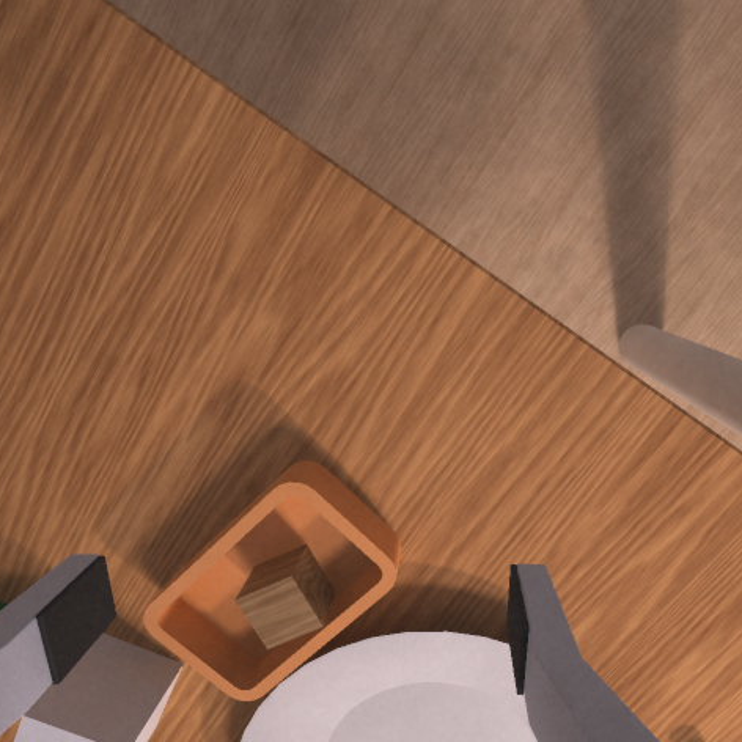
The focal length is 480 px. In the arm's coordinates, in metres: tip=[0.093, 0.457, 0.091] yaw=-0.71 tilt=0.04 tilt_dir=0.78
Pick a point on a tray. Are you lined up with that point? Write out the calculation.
Tray: pixel (290, 527)
Going straight down, the gripper lands at: (378, 415)
Error right in the image ~ -0.053 m
Error up in the image ~ -0.070 m
Image right, in the arm's axes = (cos(yaw), sin(yaw)) = (cos(-0.71), sin(-0.71)) = (0.758, -0.652)
Image up, in the arm's axes = (-sin(yaw), cos(yaw)) = (0.652, 0.758)
Move = error right * image right + error up * image up = -0.053 * (0.758, -0.652) + (-0.070) * (0.652, 0.758) = (-0.086, -0.019) m
Goal = tip + move = (0.093, 0.457) + (-0.086, -0.019) = (0.007, 0.438) m
Distance to move = sqrt((-0.086)**2 + (-0.019)**2) = 0.088 m
Lined up (within 0.02 m)? 0.088 >= 0.02, so no
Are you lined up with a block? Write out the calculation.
Block: pixel (286, 596)
Going straight down, the gripper lands at: (378, 415)
Error right in the image ~ -0.047 m
Error up in the image ~ -0.094 m
Image right, in the arm's axes = (cos(yaw), sin(yaw)) = (cos(-0.71), sin(-0.71)) = (0.758, -0.652)
Image up, in the arm's axes = (-sin(yaw), cos(yaw)) = (0.652, 0.758)
Move = error right * image right + error up * image up = -0.047 * (0.758, -0.652) + (-0.094) * (0.652, 0.758) = (-0.097, -0.041) m
Goal = tip + move = (0.093, 0.457) + (-0.097, -0.041) = (-0.004, 0.416) m
Distance to move = sqrt((-0.097)**2 + (-0.041)**2) = 0.105 m
Lined up (within 0.02 m)? 0.105 >= 0.02, so no
